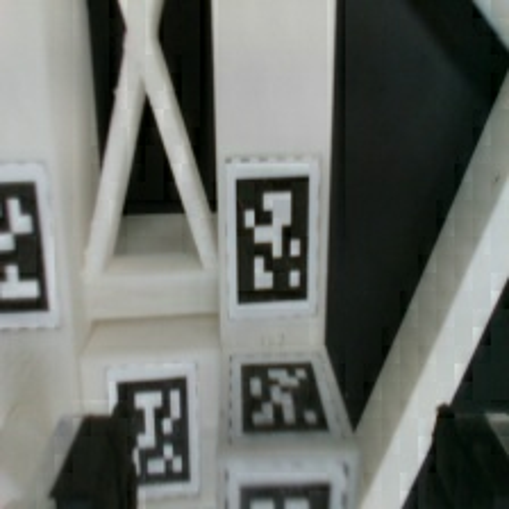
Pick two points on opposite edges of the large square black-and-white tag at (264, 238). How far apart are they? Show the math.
Actual size ≈ 2.4 cm
Edge pixels: (228, 238), (316, 238)
Size in pixels = 316 - 228 = 88 px
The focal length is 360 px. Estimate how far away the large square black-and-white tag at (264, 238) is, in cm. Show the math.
Depth = focal length · actual size / size in pixels = 360 · 2.4 / 88 = 9.8 cm
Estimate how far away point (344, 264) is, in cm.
20.4
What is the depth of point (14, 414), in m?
0.10
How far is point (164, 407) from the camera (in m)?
0.10
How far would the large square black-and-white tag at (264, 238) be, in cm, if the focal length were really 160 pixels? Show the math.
Depth = focal length · actual size / size in pixels = 160 · 2.4 / 88 = 4.4 cm
